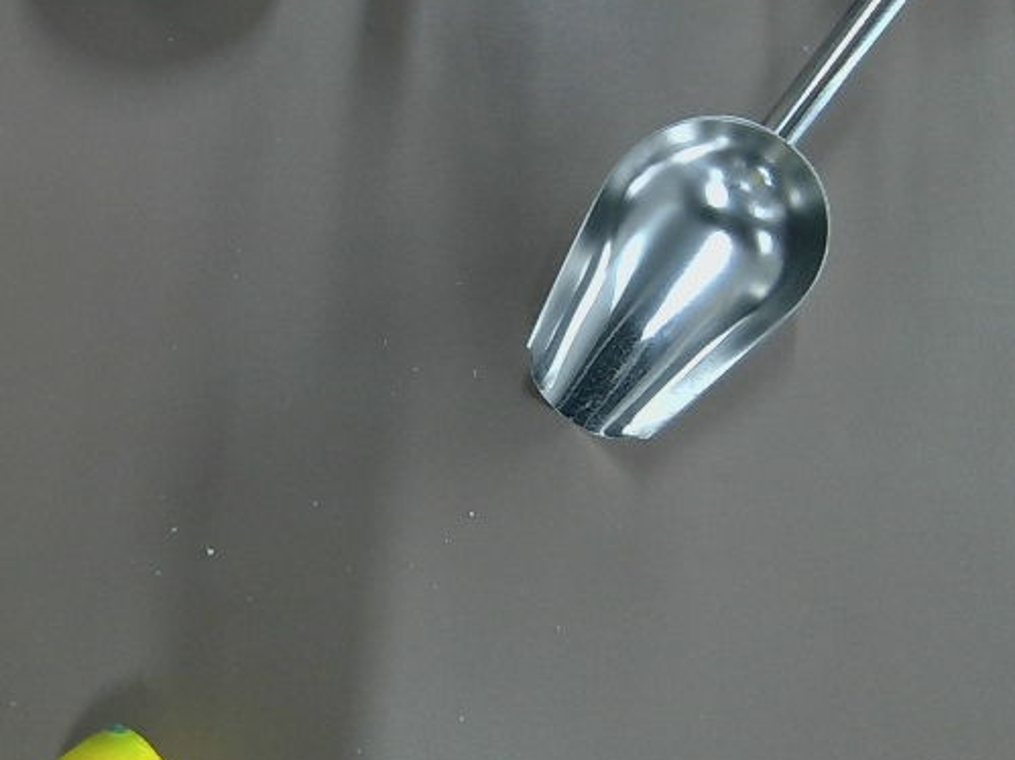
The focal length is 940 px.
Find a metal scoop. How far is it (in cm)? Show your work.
Location: (696, 250)
Endpoints: (673, 126), (819, 271)
Apparent span = √((819 - 673)² + (271 - 126)²) = 206 px
Actual span ≈ 8.6 cm
Distance = focal length × actual span / apparent span = 940 × 8.6 / 206 = 39.2 cm
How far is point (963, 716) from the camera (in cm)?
39.3
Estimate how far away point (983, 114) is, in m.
0.44
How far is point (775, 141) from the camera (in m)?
0.39
